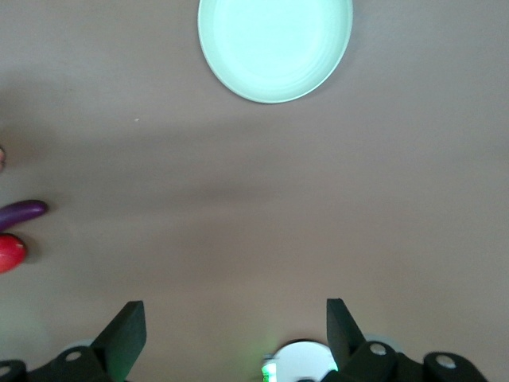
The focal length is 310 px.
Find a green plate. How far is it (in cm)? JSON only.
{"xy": [274, 47], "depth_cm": 47.9}
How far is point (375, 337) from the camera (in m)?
0.66
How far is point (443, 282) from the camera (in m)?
0.61
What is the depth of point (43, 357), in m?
0.75
